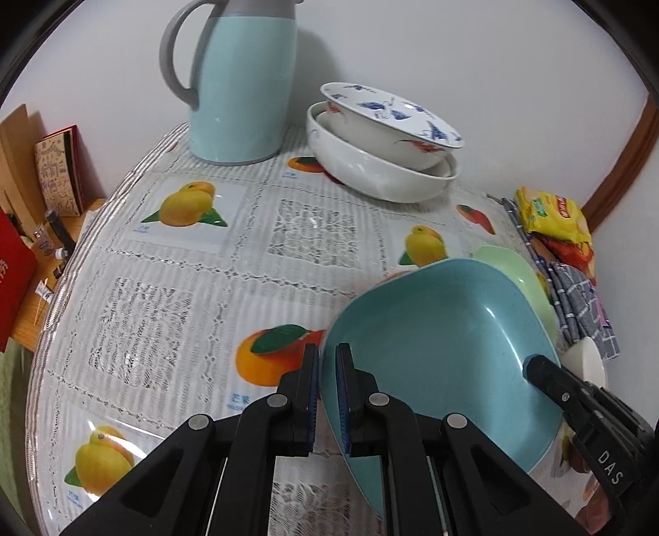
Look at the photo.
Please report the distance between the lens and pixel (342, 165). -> Somewhere near 22.8 centimetres.
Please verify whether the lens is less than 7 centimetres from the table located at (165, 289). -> No
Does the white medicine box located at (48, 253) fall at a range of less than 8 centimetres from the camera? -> I don't see any white medicine box in this image.
